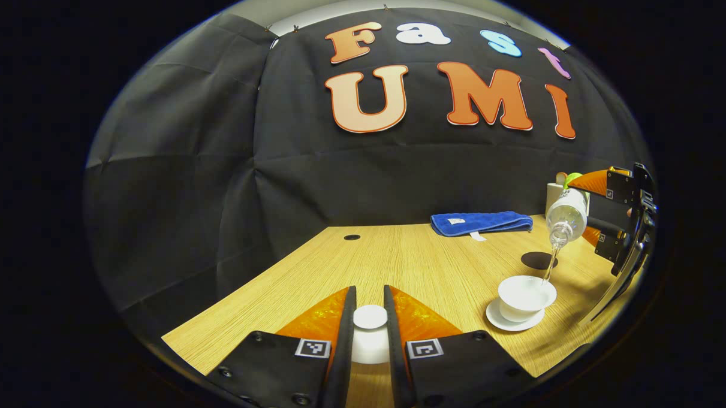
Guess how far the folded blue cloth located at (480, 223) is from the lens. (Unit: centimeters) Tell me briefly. Looking through the camera, the folded blue cloth located at (480, 223) is about 56.0 cm away.
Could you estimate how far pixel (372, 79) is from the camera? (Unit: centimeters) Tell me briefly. In this image, the depth of pixel (372, 79) is roughly 58.5 cm.
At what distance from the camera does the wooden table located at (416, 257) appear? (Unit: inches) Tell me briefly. Measured from the camera, the wooden table located at (416, 257) is 17.3 in away.
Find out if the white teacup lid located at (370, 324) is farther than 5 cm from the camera yes
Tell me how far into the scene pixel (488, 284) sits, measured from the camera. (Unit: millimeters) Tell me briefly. In this image, the depth of pixel (488, 284) is roughly 269 mm.
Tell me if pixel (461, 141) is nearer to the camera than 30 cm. no
